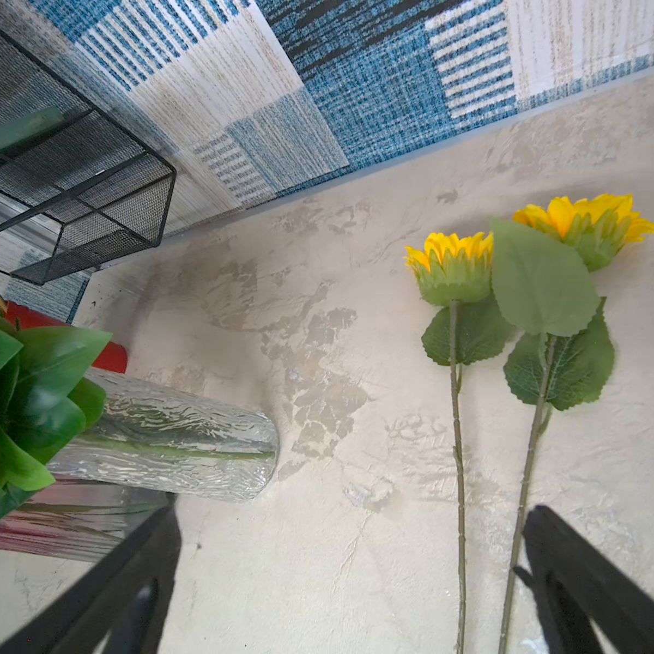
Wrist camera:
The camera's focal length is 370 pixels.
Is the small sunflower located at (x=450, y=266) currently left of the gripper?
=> No
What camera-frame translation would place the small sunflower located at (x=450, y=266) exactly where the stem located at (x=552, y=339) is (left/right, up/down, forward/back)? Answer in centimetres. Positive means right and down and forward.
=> (6.9, 5.2, -1.9)
